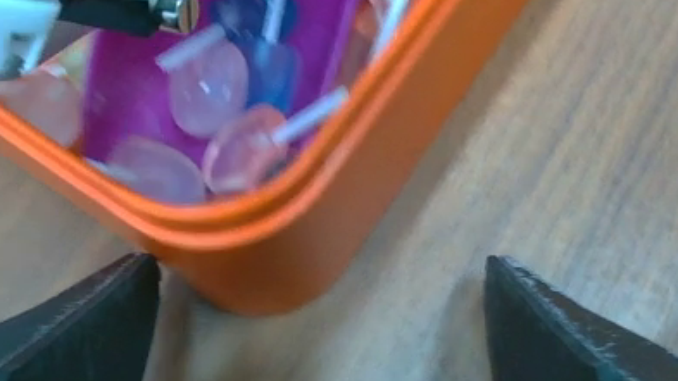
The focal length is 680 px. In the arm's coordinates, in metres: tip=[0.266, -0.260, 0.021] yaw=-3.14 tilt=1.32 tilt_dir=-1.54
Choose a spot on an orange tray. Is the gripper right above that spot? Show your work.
Orange tray: at (266, 250)
Where the gripper would land: (322, 273)
Error right in the image: about -0.005 m
Error up in the image: about -0.007 m (measured in the arm's xy plane; from this camera angle, the point appears above the landing spot)
Image right, in the arm's axes = (cos(yaw), sin(yaw)) = (cos(-3.14), sin(-3.14)) = (-1.000, -0.002)
Image up, in the arm's axes = (-sin(yaw), cos(yaw)) = (0.002, -1.000)
Move = error right * image right + error up * image up = -0.005 * (-1.000, -0.002) + (-0.007) * (0.002, -1.000) = (0.005, 0.007) m
Goal = tip + move = (0.266, -0.260) + (0.005, 0.007) = (0.271, -0.253) m
Length of the move = sqrt(0.005^2 + 0.007^2) = 0.009 m
Lined up (within 0.02 m)? 0.009 < 0.02, so yes
